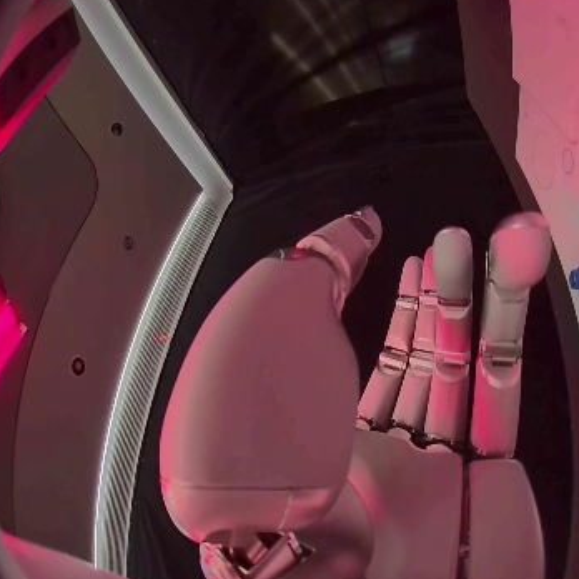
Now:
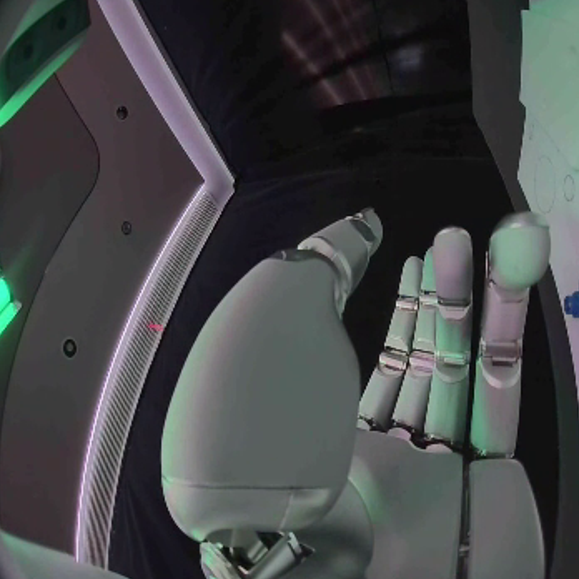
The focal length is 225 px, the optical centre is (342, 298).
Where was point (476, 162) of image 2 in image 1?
[474, 146]
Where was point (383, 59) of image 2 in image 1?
[374, 50]
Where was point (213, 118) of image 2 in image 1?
[208, 126]
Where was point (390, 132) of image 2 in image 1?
[385, 123]
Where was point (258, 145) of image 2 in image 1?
[254, 149]
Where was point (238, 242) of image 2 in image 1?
[240, 246]
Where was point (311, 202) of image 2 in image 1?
[311, 200]
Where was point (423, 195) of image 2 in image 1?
[422, 184]
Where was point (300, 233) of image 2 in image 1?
[299, 233]
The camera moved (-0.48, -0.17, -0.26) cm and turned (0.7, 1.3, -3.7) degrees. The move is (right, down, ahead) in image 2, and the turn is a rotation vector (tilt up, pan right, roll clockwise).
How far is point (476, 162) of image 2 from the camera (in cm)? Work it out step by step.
Same point in image 1: (474, 146)
Lens distortion: too large to triangulate
Estimated depth ≈ 82.0 cm
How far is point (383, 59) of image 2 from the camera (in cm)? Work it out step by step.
Same point in image 1: (374, 50)
Lens distortion: too large to triangulate
Estimated depth ≈ 92.5 cm
